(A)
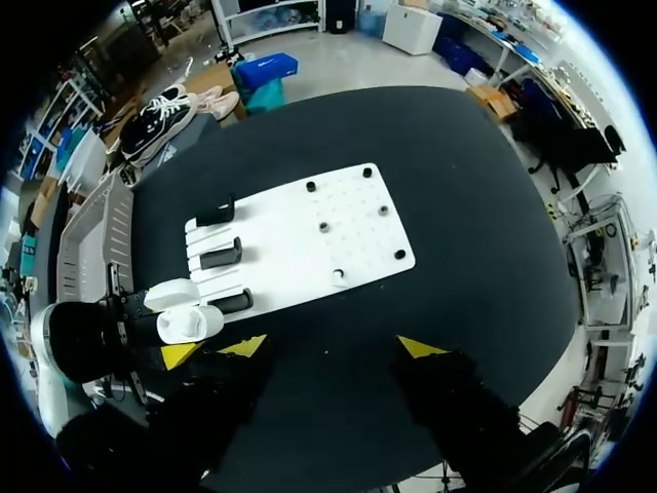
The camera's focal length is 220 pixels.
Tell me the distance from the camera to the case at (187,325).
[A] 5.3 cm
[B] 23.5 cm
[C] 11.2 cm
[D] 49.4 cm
[C]

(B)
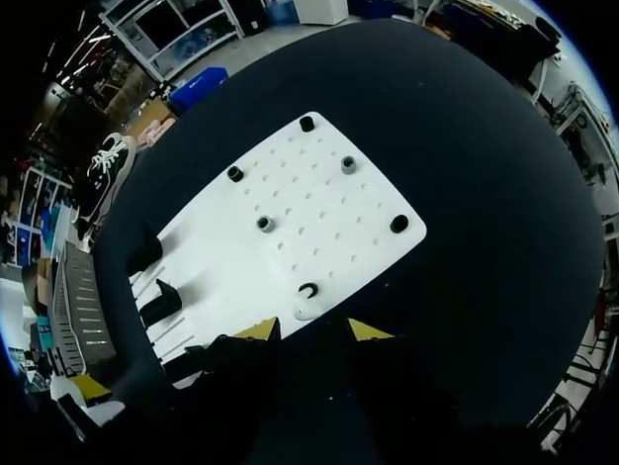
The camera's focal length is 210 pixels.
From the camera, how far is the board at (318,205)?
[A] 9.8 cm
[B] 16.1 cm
[B]

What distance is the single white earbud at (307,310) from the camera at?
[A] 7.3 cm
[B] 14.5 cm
[B]

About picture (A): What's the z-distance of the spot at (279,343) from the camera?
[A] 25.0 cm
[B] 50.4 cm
[A]

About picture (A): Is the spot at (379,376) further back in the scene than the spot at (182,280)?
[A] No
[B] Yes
[B]

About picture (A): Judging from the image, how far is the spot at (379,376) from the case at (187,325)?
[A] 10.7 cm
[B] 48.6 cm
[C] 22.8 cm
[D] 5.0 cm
[C]

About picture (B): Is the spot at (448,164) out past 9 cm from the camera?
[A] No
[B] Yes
[B]

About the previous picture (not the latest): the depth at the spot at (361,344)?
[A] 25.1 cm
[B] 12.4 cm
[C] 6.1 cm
[A]

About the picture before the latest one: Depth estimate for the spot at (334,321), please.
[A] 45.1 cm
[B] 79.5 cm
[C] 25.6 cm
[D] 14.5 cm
[C]

